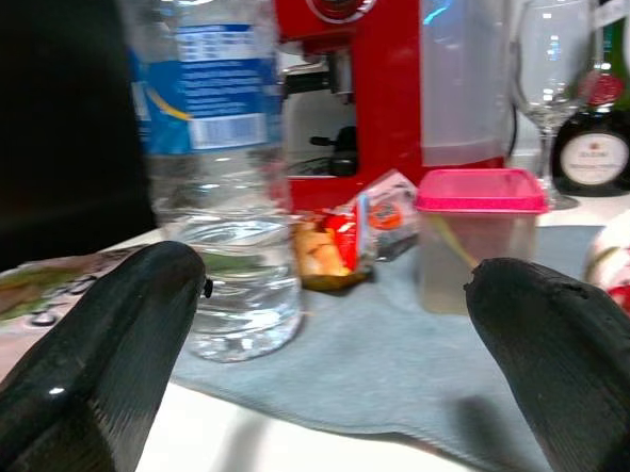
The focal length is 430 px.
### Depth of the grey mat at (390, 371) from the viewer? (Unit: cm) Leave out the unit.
18

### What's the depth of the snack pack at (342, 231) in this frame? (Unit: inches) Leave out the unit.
10

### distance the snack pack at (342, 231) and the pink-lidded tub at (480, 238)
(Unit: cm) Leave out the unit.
8

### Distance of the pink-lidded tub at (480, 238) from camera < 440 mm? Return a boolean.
True

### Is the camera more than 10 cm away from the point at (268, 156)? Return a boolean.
True

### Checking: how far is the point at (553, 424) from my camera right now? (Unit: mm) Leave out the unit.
76

